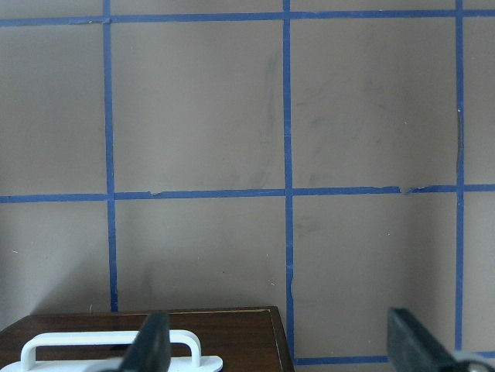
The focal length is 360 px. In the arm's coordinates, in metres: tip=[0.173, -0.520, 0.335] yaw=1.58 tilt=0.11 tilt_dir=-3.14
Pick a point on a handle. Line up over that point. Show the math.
Handle: at (179, 336)
Going straight down, the gripper lands at: (258, 232)
Error right in the picture ≈ -0.078 m
Error up in the picture ≈ -0.077 m
Picture right, in the arm's axes = (cos(yaw), sin(yaw)) = (cos(1.58), sin(1.58)) = (-0.009, 1.000)
Picture up, in the arm's axes = (-sin(yaw), cos(yaw)) = (-1.000, -0.009)
Move = error right · picture right + error up · picture up = -0.078 · (-0.009, 1.000) + (-0.077) · (-1.000, -0.009) = (0.078, -0.077) m
Target = tip + move = (0.173, -0.520) + (0.078, -0.077) = (0.251, -0.597) m
Length of the move = √(0.078² + (-0.077)²) = 0.110 m
Lined up already (within 0.02 m)? 0.110 ≥ 0.02, so no
